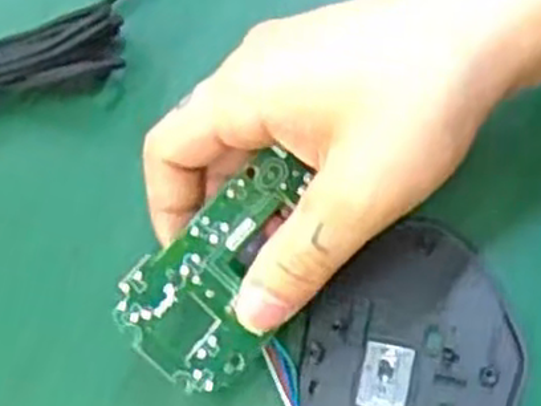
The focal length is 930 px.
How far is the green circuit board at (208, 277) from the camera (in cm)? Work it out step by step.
Opposite edges: (134, 347), (309, 172)
True size ≈ 8.0 cm
Apparent size = √((309 − 134)² + (347 − 172)²) = 247 px
Distance from the camera = focal length × true size ÷ apparent size = 930 × 8.0 ÷ 247 = 30.1 cm
